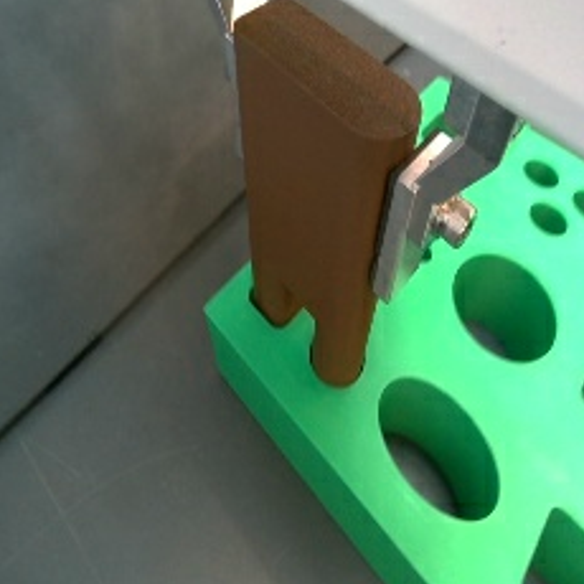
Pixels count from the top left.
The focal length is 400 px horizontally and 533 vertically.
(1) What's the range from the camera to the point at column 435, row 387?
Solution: The depth of the point at column 435, row 387 is 190 mm.
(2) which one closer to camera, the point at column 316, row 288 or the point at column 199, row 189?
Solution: Of the point at column 316, row 288 and the point at column 199, row 189, the shallower in depth is the point at column 316, row 288.
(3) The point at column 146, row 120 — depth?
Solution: The camera sees the point at column 146, row 120 at a depth of 266 mm.
